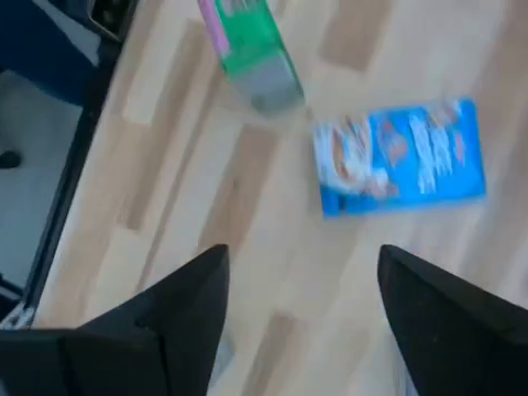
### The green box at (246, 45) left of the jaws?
yes

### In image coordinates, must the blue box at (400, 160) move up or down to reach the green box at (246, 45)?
up

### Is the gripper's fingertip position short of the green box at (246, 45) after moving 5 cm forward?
yes

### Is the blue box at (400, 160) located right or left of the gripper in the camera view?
right

